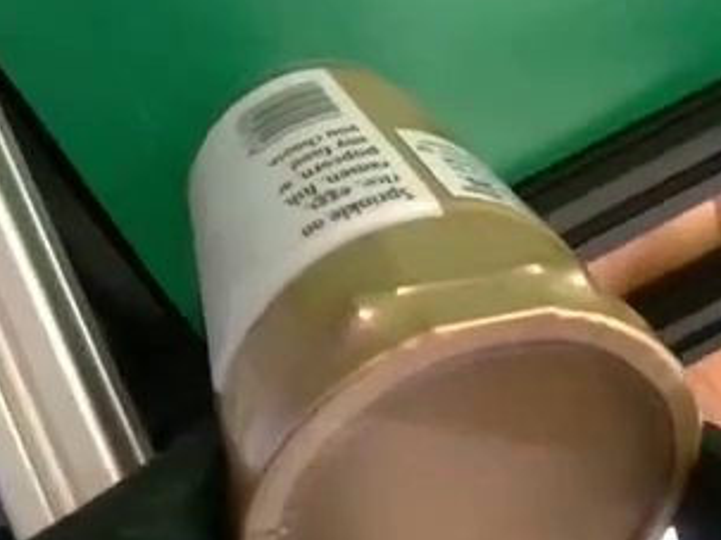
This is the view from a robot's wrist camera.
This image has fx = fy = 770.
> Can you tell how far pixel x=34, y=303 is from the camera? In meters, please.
About 0.136 m
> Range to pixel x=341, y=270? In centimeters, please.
About 8.9 cm
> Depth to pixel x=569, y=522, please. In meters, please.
About 0.095 m
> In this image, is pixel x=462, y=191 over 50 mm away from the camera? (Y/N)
Y
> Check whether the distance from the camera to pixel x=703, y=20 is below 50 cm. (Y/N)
Y
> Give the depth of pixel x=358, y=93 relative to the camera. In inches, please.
About 5.4 in
